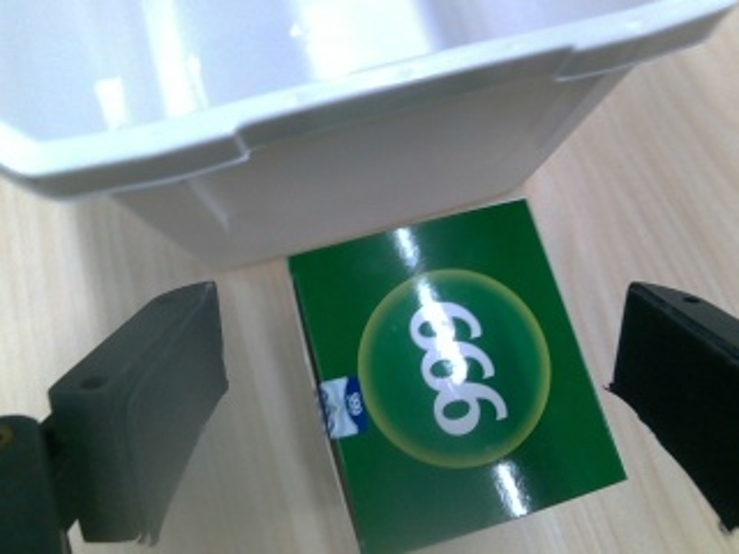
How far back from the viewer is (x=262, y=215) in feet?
0.526

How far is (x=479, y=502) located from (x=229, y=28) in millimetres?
237

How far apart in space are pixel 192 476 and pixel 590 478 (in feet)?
0.487

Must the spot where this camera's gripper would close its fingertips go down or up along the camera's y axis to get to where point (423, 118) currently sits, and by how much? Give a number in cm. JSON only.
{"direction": "up", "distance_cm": 4.6}

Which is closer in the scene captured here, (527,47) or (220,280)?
(527,47)

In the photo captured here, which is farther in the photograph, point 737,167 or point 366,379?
point 737,167

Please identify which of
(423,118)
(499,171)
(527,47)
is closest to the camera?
(527,47)

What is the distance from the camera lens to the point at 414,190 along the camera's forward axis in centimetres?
18.2

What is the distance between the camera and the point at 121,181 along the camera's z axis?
102 mm

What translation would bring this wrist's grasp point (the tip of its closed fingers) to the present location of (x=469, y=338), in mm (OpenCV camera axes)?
(18, 11, 29)

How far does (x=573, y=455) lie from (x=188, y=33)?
247 mm

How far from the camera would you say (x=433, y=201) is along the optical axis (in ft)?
0.665

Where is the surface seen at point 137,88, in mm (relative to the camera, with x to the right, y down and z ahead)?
(-110, -89, 239)

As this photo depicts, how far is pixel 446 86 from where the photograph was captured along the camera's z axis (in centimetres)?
10.6

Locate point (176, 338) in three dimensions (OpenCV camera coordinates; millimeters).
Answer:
(-30, 10, 78)

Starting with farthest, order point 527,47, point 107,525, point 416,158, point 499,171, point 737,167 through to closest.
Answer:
point 737,167, point 499,171, point 416,158, point 527,47, point 107,525

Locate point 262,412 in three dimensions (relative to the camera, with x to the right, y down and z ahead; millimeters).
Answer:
(-44, 55, 206)

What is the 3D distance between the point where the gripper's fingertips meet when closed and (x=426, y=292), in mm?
33

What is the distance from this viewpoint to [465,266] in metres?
0.147

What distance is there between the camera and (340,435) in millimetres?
135

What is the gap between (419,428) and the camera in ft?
0.445

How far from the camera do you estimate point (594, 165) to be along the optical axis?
0.239 metres

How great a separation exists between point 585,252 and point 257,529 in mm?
183

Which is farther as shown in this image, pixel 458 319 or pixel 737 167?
pixel 737 167

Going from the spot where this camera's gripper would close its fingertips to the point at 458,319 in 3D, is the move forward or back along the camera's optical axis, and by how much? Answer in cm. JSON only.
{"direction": "forward", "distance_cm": 3.0}

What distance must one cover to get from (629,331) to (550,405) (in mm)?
51

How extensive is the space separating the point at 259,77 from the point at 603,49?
0.585 feet
